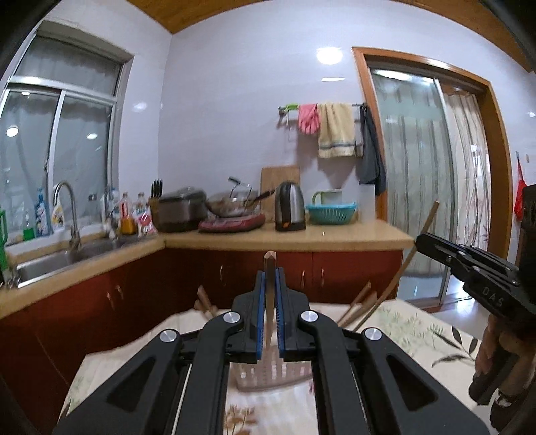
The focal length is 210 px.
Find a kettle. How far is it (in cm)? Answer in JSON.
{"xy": [289, 198], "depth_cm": 91.1}
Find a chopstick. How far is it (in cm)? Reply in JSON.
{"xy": [414, 251], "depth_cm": 15.8}
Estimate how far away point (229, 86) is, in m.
1.291
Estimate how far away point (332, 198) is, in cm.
107.2
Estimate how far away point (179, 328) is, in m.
0.543
